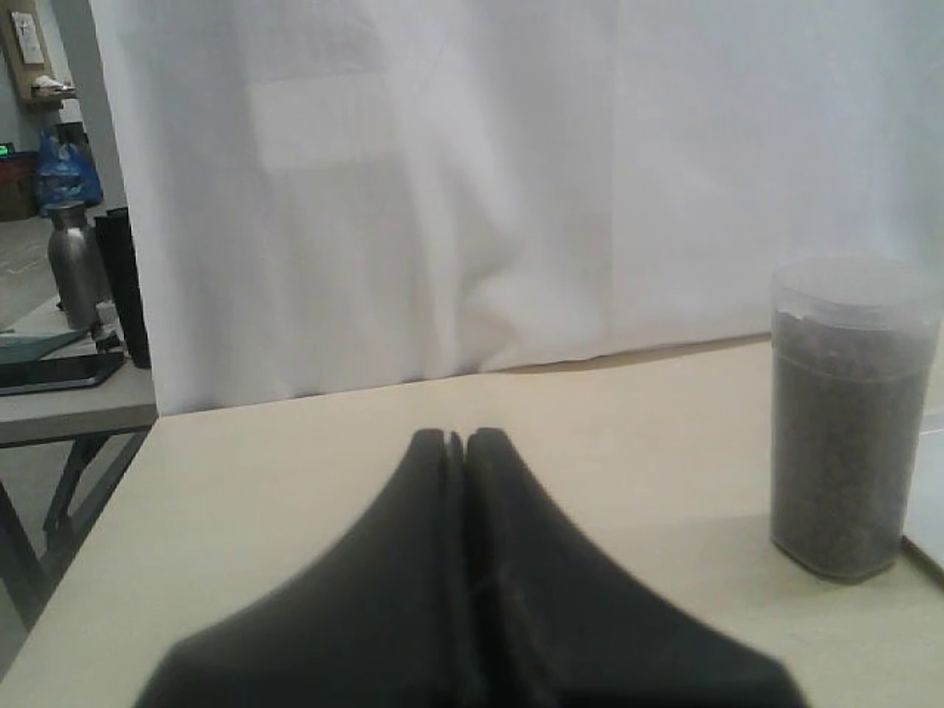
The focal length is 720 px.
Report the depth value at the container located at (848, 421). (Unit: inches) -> 16
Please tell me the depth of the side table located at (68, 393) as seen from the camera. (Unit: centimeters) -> 88
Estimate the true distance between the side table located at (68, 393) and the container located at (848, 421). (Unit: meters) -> 0.84
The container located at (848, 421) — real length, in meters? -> 0.19
